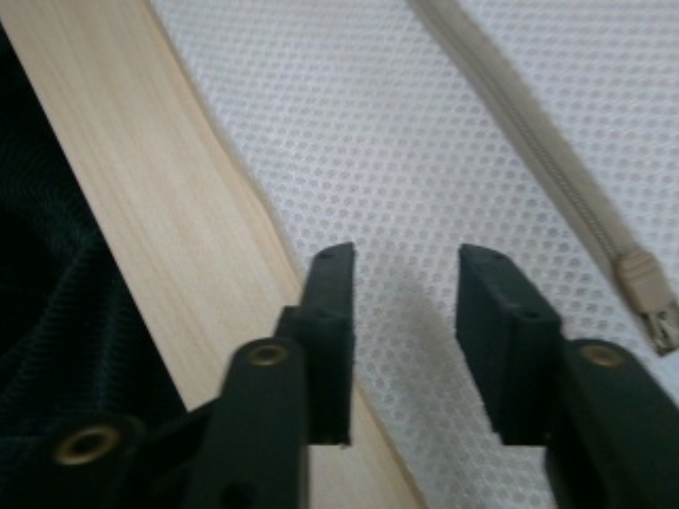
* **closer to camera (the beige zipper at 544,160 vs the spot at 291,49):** the beige zipper at 544,160
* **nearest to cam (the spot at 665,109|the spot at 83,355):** the spot at 665,109
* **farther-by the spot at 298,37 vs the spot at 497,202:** 2.3 cm
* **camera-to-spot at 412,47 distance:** 14.6 cm
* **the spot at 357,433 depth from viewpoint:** 13.0 cm
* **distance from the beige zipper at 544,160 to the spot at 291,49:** 8.9 cm
